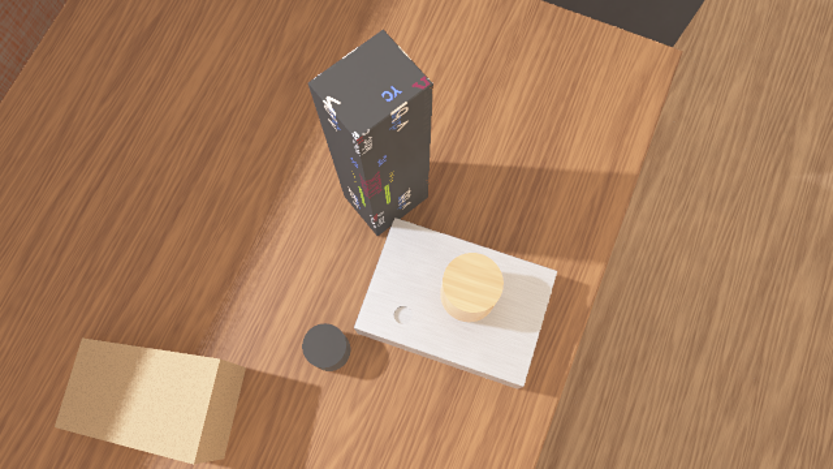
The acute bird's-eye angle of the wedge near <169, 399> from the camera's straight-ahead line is 80°.
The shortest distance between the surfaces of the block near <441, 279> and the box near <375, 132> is 5 mm.
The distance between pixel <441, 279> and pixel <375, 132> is 191 mm.
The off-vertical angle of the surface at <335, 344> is 90°.
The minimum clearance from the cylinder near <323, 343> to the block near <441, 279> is 10 mm.
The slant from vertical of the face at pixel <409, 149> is 0°.
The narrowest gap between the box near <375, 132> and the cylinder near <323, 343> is 94 mm.
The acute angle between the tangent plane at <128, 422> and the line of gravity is 62°.
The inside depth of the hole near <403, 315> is 5 mm.
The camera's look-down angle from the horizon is 74°.
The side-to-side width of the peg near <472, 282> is 48 mm.
